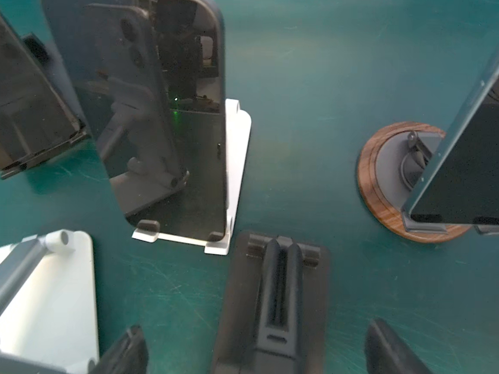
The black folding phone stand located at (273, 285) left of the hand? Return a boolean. False
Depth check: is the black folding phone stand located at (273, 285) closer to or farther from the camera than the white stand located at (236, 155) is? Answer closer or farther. Closer.
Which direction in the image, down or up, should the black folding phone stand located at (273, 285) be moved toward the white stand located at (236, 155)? Up.
